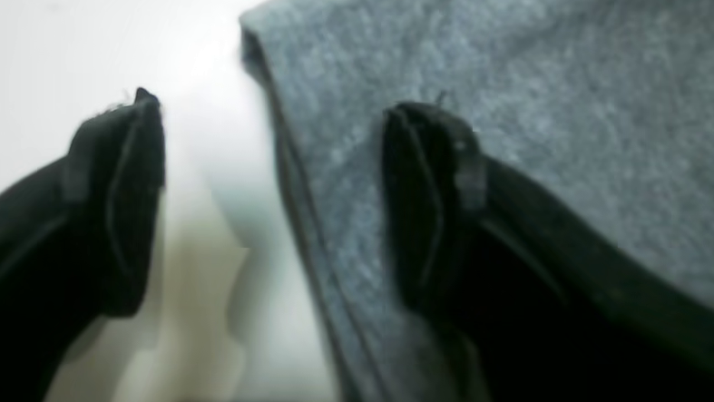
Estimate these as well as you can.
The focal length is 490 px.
How far away does pixel (365, 272) sit from the point where this was shot? 0.115 metres, roughly.
From the camera, how far is pixel (322, 191)? Approximately 0.110 metres.
I'd like to know how much farther pixel (128, 63) is than pixel (530, 211) from where the camera is. About 0.040 metres further away.
